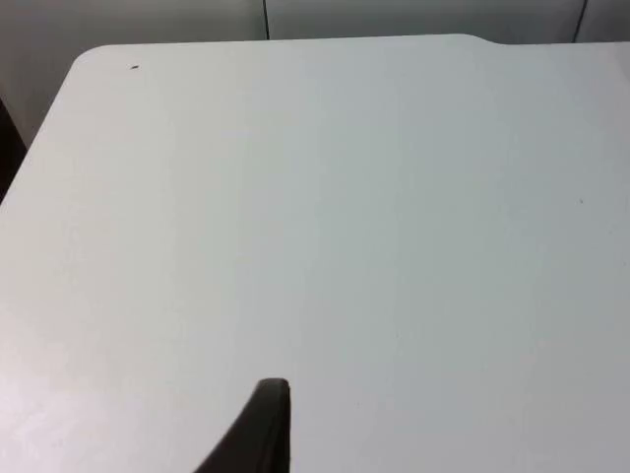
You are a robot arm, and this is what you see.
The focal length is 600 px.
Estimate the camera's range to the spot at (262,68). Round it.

28 inches

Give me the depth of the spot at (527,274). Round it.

20 inches

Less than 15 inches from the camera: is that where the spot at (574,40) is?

no

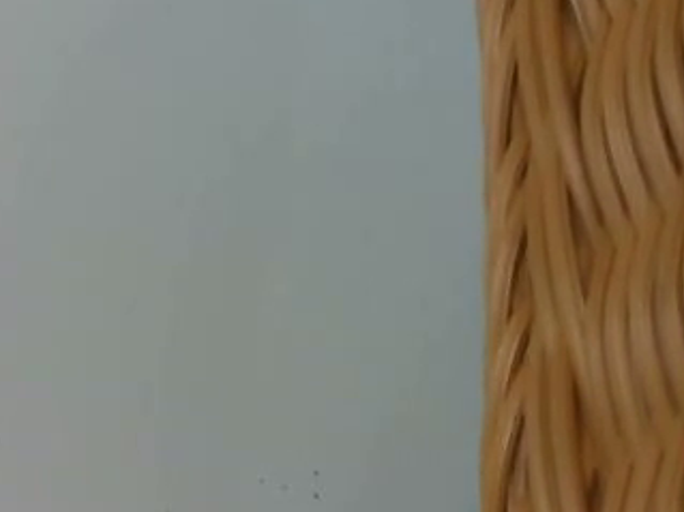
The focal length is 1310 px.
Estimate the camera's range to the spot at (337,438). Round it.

12 inches

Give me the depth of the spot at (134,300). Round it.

11 inches

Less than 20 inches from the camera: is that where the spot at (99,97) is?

yes

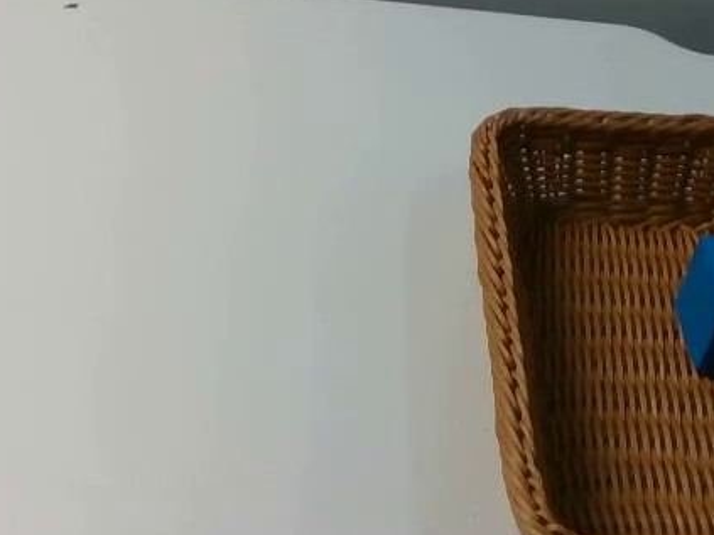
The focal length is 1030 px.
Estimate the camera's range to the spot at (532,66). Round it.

29 inches

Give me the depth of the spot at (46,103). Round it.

26 inches

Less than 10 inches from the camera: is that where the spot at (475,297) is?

no

